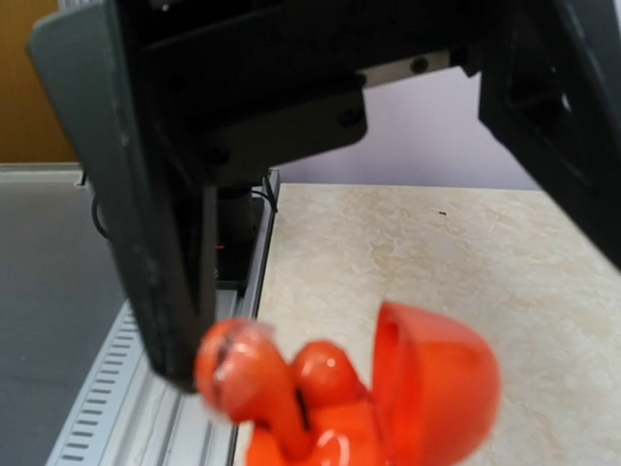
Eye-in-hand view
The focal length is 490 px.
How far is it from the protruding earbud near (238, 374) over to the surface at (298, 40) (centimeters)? 8.0 cm
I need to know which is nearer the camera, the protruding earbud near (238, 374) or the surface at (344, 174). the protruding earbud near (238, 374)
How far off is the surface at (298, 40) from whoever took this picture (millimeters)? 114 mm
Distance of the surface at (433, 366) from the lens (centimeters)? 6.3 cm
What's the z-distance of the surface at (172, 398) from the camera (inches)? 14.5 in
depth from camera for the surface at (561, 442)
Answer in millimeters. 331 mm
